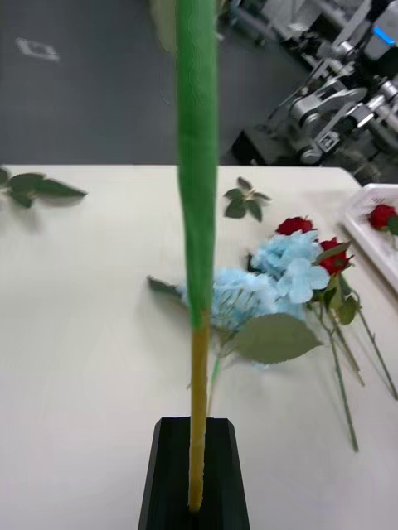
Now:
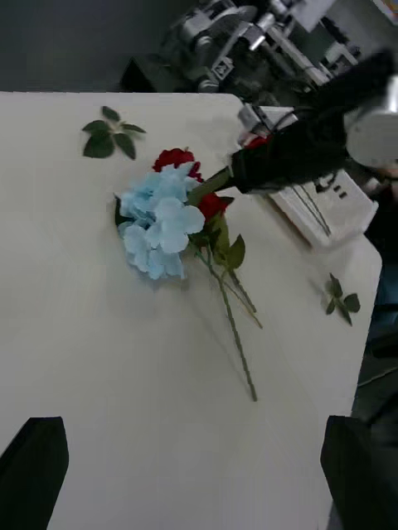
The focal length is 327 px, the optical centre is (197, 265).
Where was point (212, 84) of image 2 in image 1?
[315, 153]
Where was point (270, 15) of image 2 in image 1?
[381, 96]
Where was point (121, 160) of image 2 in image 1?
[250, 221]
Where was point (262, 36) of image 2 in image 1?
[370, 115]
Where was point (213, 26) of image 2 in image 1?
[323, 105]
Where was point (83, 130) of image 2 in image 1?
[224, 196]
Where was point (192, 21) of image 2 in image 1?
[304, 102]
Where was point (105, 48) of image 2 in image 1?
[220, 120]
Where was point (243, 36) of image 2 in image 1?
[351, 115]
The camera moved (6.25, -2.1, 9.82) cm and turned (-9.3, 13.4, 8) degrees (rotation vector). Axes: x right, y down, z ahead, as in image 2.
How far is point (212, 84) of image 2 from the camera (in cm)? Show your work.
Match in image 1: (315, 153)
Lens distortion: small
With the camera's turn undone = (315, 153) rotated by (9.3, -13.4, -8) degrees = (219, 86)
Disparity in x = 219 − 212 = 7 px, too small to triangulate
Depth ≈ 220.0 cm
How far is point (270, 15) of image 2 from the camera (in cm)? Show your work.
Match in image 1: (381, 96)
Lens distortion: too large to triangulate
Depth ≈ 182.5 cm
